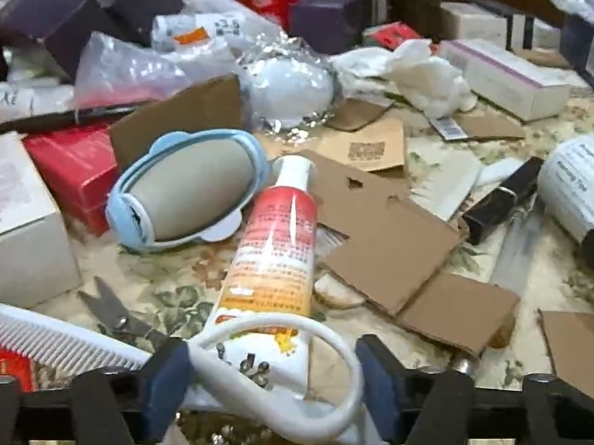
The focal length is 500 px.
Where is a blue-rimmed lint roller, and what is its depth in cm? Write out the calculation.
Position in the image: (186, 188)
Edge pixels: (178, 131), (197, 242)
Size in pixels = √((197 - 178)² + (242 - 131)²) = 113 px
True size ≈ 5.7 cm
Distance from the camera = focal length · true size / size in pixels = 500 · 5.7 / 113 = 25.2 cm
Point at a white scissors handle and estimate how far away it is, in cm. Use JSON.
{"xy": [303, 379], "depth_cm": 17.5}
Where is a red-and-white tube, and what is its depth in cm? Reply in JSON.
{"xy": [276, 245], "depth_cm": 21.1}
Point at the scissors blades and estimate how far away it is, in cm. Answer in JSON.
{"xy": [116, 315], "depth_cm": 20.5}
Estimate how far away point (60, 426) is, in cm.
8.7
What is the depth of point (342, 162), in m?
0.300
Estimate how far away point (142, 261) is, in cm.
23.6
